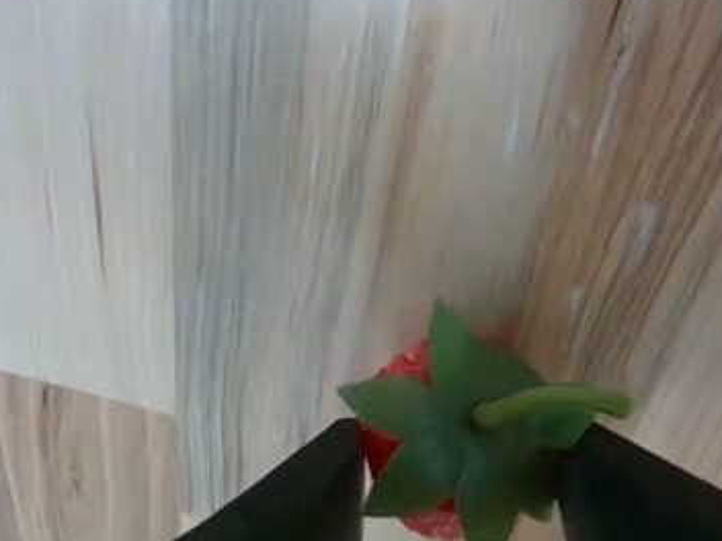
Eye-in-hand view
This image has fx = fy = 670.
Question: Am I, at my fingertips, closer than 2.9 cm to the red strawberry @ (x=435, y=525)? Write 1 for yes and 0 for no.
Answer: 1

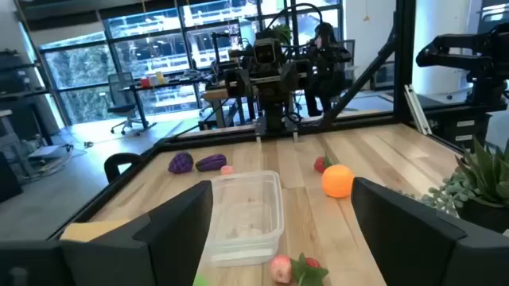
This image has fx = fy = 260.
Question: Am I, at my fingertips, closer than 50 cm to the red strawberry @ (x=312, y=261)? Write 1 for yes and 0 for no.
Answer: 1

